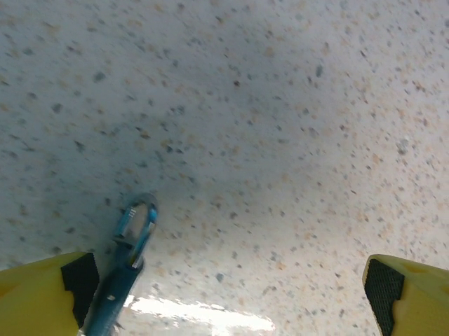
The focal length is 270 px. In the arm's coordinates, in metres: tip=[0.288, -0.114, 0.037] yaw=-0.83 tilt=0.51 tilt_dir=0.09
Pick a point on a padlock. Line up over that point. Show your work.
Padlock: pixel (121, 269)
Where the gripper would land: (208, 241)
Error right in the picture ≈ -0.036 m
Error up in the picture ≈ -0.009 m
Picture right, in the arm's axes = (cos(yaw), sin(yaw)) = (cos(-0.83), sin(-0.83)) = (0.675, -0.738)
Picture up, in the arm's axes = (-sin(yaw), cos(yaw)) = (0.738, 0.675)
Move = error right * picture right + error up * picture up = -0.036 * (0.675, -0.738) + (-0.009) * (0.738, 0.675) = (-0.031, 0.020) m
New position = tip + move = (0.288, -0.114) + (-0.031, 0.020) = (0.257, -0.094) m
Distance to move = sqrt((-0.031)^2 + 0.020^2) = 0.037 m
Lined up before the move (within 0.02 m)? 0.037 >= 0.02, so no
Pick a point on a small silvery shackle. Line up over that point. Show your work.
Small silvery shackle: pixel (137, 222)
Where the gripper would land: (208, 241)
Error right in the picture ≈ -0.030 m
Error up in the picture ≈ 0.010 m
Picture right, in the arm's axes = (cos(yaw), sin(yaw)) = (cos(-0.83), sin(-0.83)) = (0.675, -0.738)
Picture up, in the arm's axes = (-sin(yaw), cos(yaw)) = (0.738, 0.675)
Move = error right * picture right + error up * picture up = -0.030 * (0.675, -0.738) + 0.010 * (0.738, 0.675) = (-0.013, 0.029) m
New position = tip + move = (0.288, -0.114) + (-0.013, 0.029) = (0.275, -0.085) m
Distance to move = sqrt((-0.013)^2 + 0.029^2) = 0.032 m
Lined up before the move (within 0.02 m)? 0.032 >= 0.02, so no
